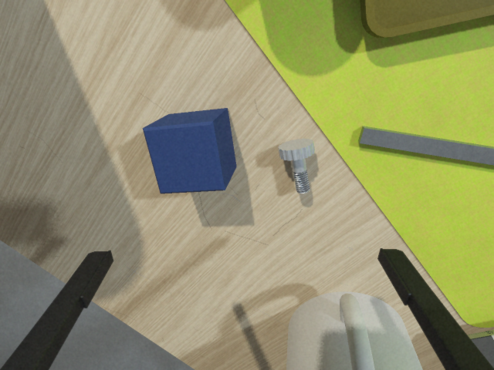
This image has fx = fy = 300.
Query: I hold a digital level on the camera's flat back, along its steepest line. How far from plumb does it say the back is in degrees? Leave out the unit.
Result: 64
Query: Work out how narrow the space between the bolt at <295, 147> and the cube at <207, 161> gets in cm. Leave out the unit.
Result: 3
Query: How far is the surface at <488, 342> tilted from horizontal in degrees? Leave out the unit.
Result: 45
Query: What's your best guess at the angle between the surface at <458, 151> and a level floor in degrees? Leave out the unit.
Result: 0
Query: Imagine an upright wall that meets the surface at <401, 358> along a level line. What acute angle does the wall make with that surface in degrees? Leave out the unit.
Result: 1
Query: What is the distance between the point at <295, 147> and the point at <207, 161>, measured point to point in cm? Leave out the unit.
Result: 5
